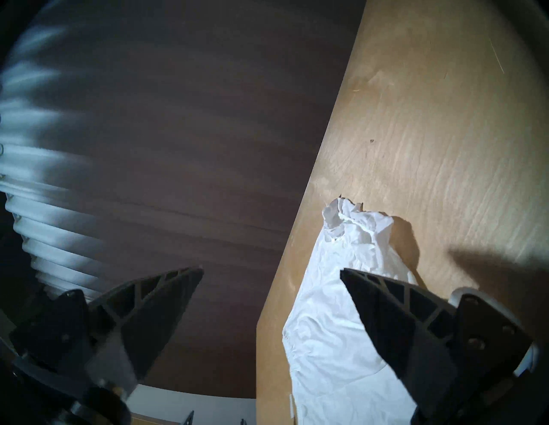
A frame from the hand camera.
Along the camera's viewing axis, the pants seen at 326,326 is 27.2 centimeters out.
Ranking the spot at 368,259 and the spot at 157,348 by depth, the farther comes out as the spot at 368,259.
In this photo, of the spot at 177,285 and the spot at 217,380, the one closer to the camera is the spot at 177,285.
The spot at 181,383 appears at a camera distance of 144.1 centimeters.
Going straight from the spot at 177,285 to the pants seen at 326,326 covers 25.5 centimeters.
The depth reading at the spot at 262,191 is 106.3 centimeters.
